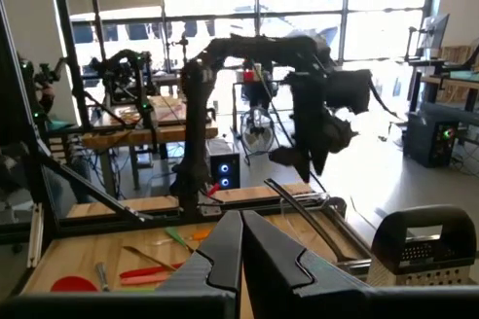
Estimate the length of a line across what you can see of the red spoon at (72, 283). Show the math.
True span ≈ 7.1 cm
Opposite edges: (54, 283), (92, 283)
Span in the image = 92 − 54 = 38 px
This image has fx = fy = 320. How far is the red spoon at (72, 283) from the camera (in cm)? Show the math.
Distance = focal length × true span / span in the image = 320 × 7.1 / 38 = 59.8 cm
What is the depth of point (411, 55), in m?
4.128
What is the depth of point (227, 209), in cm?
88.9
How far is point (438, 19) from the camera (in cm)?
377.1
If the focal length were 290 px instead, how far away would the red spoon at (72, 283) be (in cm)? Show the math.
Distance = focal length × true span / span in the image = 290 × 7.1 / 38 = 54.2 cm
